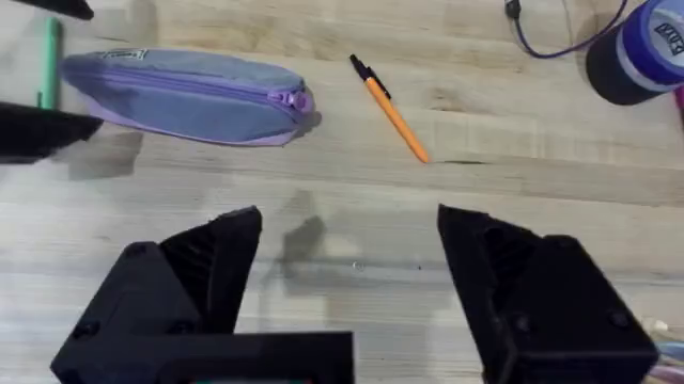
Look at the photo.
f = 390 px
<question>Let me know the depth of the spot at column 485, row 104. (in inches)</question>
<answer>17.8</answer>
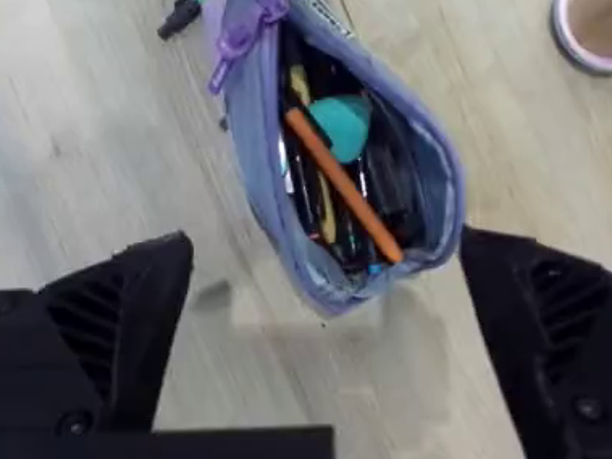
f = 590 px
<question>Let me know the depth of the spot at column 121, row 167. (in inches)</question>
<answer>14.8</answer>
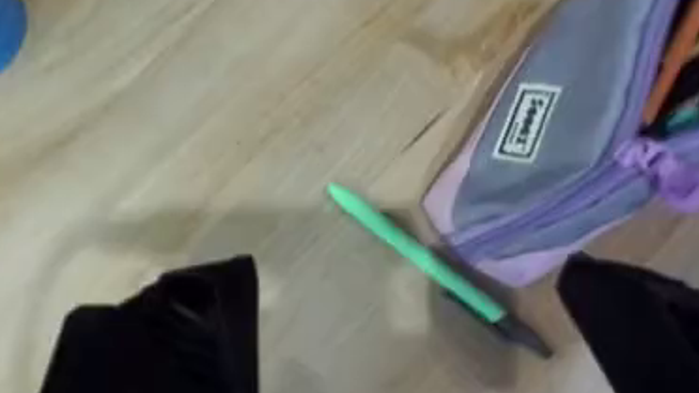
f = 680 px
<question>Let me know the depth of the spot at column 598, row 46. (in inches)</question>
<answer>12.6</answer>
